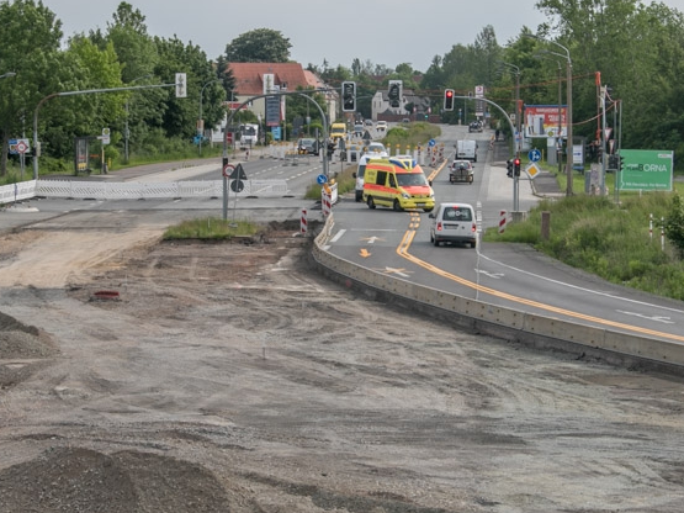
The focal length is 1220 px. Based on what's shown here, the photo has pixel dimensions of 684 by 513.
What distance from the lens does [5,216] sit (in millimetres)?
59742

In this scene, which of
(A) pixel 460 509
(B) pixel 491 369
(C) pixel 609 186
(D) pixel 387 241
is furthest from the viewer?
(C) pixel 609 186

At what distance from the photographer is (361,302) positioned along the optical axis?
33.1 meters

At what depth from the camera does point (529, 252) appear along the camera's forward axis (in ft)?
153

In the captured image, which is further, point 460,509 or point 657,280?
point 657,280

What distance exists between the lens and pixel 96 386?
71.5ft

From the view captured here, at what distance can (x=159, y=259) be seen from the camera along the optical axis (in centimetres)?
4272

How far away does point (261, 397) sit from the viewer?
2088 centimetres

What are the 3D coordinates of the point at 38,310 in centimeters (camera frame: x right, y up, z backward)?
(-788, -139, -3132)

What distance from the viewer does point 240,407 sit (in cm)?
2009

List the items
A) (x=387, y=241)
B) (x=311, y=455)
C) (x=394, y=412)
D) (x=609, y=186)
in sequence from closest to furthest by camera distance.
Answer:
(x=311, y=455) → (x=394, y=412) → (x=387, y=241) → (x=609, y=186)

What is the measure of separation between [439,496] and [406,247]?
3196cm

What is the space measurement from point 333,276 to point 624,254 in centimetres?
1045

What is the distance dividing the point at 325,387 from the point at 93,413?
4384mm

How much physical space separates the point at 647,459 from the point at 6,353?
1339cm

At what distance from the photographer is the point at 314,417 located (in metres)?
19.4

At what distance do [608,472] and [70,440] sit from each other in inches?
298

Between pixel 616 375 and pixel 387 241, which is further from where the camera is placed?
pixel 387 241

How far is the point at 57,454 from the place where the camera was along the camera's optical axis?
15488 mm

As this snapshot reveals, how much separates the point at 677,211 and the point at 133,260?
18376 mm

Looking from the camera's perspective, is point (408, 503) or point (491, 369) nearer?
point (408, 503)

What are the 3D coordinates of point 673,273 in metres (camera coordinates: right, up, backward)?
(9.98, -0.51, -36.97)

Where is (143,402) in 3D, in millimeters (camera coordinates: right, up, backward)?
(-3368, -2479, -20486)
